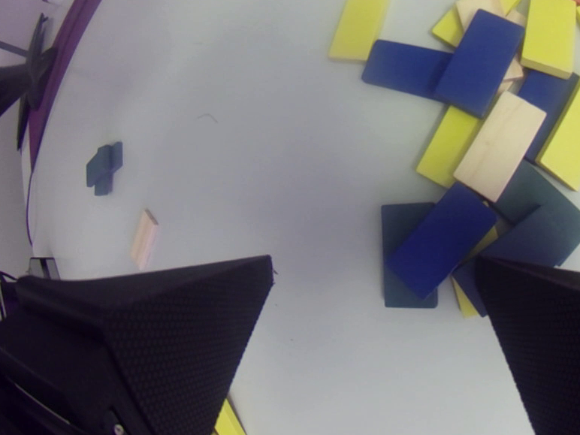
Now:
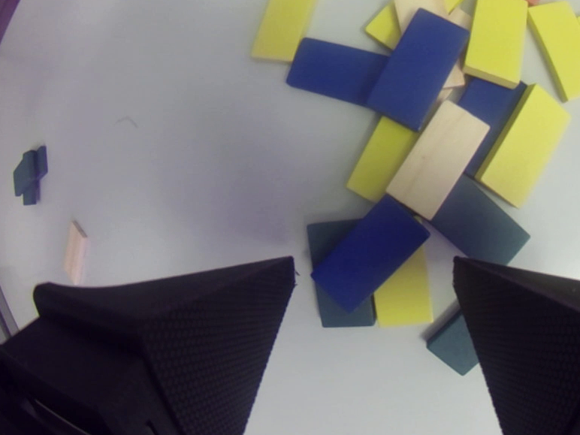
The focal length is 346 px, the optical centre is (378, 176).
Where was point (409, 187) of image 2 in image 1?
[475, 171]
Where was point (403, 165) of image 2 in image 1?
[469, 150]
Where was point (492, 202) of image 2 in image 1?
[552, 186]
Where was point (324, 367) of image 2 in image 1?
[382, 352]
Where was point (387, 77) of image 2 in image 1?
[452, 71]
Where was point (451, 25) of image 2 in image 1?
[509, 23]
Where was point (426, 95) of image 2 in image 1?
[488, 85]
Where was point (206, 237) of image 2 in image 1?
[278, 222]
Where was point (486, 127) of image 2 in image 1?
[543, 114]
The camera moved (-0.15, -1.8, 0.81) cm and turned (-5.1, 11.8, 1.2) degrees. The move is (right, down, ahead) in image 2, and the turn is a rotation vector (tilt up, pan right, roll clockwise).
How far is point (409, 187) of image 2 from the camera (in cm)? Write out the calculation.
Same point in image 1: (475, 171)
Lens distortion: small
With the camera's turn undone = (475, 171) rotated by (5.1, -11.8, -1.2) degrees = (401, 139)
Disparity in y = 139 - 187 = -48 px
Pixels from centre = 139 - 176 = -37 px
Depth = (focal length * move down - pixels from centre * move ahead) / disparity = (346 * (-1.8) - (-37) * 0.81) / (-48) = (-622.8 - (-29.97)) / (-48) = -592.83 / (-48) = 12.4 cm
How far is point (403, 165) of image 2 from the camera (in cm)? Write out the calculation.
Same point in image 1: (469, 150)
Lens distortion: small
With the camera's turn undone = (469, 150) rotated by (5.1, -11.8, -1.2) degrees = (395, 119)
Disparity in y = 119 - 165 = -46 px
Pixels from centre = 119 - 176 = -57 px
Depth = (focal length * move down - pixels from centre * move ahead) / disparity = (346 * (-1.8) - (-57) * 0.81) / (-46) = (-622.8 - (-46.17)) / (-46) = -576.63 / (-46) = 12.5 cm
